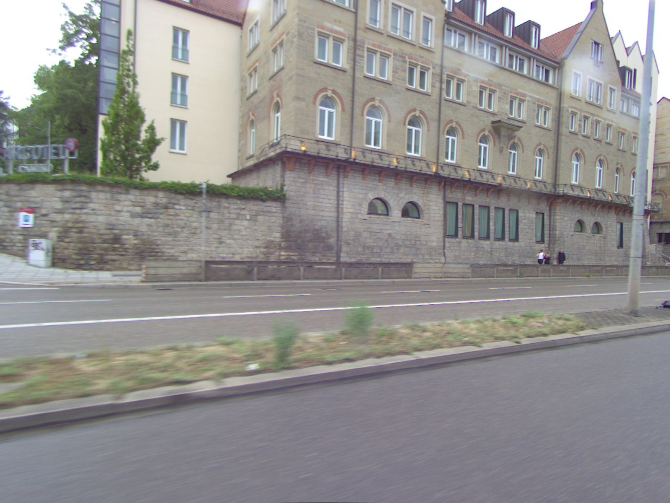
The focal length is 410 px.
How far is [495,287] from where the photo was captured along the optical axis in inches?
676

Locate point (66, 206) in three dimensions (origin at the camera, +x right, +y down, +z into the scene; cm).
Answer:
(-1129, -181, 1715)

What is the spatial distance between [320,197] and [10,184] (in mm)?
14419

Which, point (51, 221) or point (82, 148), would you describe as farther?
point (82, 148)

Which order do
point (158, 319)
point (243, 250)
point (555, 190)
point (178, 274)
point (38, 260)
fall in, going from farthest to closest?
1. point (555, 190)
2. point (243, 250)
3. point (38, 260)
4. point (178, 274)
5. point (158, 319)

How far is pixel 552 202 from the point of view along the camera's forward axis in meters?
33.4

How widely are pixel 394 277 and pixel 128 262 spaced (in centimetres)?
1217

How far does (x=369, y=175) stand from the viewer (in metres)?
24.4

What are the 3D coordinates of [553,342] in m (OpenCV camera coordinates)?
(3.74, 1.50, 7.12)

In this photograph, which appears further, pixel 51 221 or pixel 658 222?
pixel 658 222

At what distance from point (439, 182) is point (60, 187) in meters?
20.9

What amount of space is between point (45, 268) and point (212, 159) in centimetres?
1576

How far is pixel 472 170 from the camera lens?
29.2 meters

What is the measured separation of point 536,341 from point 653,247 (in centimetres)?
4849

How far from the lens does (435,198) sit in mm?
27122

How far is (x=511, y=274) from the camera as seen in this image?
81.1 ft

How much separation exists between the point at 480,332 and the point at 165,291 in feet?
31.3

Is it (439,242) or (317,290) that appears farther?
(439,242)

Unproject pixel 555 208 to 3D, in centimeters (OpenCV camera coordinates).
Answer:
(1762, -331, 3331)

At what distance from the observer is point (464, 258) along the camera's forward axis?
93.4 feet

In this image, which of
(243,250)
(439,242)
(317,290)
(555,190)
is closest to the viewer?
(317,290)

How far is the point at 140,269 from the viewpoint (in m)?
14.7

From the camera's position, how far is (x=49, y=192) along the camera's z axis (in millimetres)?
17358
